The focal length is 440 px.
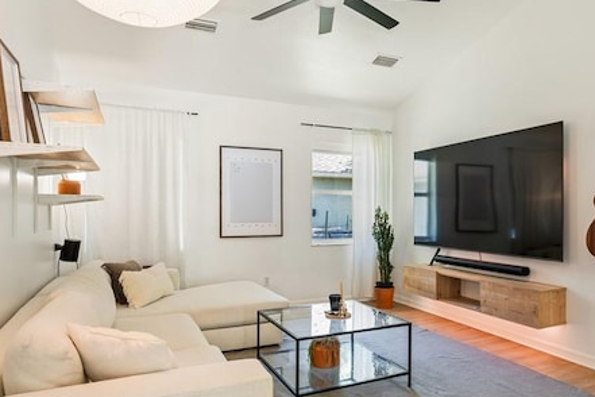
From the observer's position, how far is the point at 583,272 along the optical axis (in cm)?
326

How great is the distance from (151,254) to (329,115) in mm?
2662

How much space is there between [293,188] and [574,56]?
321 centimetres

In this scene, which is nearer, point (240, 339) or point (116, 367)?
point (116, 367)

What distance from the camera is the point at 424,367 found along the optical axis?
10.6 feet

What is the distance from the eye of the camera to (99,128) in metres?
4.62

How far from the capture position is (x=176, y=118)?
4.90 metres

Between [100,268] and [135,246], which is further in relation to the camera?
[135,246]

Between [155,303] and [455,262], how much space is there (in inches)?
114

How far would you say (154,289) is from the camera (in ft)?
12.7

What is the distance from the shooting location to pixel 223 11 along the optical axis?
155 inches

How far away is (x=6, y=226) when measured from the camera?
234 centimetres

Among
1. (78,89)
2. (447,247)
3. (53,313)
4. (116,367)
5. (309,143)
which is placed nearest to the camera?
(116,367)

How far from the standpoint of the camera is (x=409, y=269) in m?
4.93

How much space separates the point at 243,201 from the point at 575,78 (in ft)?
11.5

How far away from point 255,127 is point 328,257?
183 centimetres

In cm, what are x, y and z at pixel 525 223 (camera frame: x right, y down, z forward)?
(200, 22, 369)

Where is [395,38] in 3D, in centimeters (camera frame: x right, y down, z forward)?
(98, -157, 431)

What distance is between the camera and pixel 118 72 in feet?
14.9

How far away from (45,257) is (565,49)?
14.4ft

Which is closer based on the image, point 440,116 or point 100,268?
point 100,268

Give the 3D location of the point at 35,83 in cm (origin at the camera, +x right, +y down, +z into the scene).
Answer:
(-132, -58, 241)

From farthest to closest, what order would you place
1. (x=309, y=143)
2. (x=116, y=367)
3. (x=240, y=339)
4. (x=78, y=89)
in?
(x=309, y=143) > (x=240, y=339) > (x=78, y=89) > (x=116, y=367)
